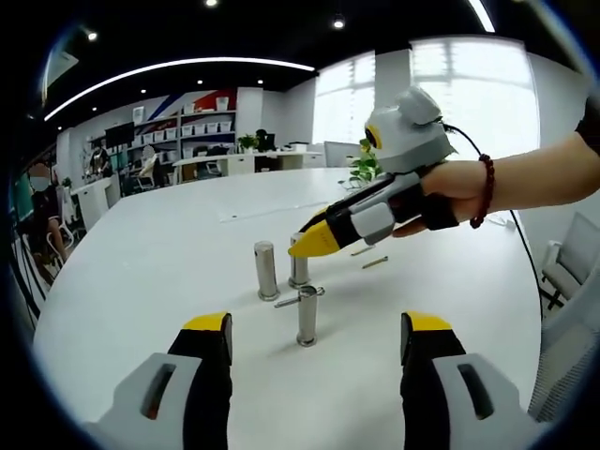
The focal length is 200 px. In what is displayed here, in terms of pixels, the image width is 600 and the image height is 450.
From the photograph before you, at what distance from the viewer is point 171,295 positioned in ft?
0.613

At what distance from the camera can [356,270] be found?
0.264m

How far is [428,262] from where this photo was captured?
28.2 cm

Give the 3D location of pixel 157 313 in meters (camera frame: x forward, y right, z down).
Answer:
(0.157, -0.173, 0.096)

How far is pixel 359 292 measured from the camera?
0.222 metres

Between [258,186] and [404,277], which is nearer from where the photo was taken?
[404,277]

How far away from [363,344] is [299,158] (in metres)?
3.645

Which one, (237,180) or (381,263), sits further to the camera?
(237,180)

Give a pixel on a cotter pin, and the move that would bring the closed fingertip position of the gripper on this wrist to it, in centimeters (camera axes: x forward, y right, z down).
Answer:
(300, 297), offset (1.8, -1.2, -1.0)

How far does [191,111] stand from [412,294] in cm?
578.8

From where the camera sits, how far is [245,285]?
225 mm

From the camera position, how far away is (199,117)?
13.172 ft

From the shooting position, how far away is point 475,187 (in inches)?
4.95

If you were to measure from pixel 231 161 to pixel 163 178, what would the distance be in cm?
234.0

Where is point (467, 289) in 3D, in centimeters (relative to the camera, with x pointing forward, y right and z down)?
(21.3, 22.6, 8.9)

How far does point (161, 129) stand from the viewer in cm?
353.5

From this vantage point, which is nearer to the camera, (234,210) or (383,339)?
(383,339)
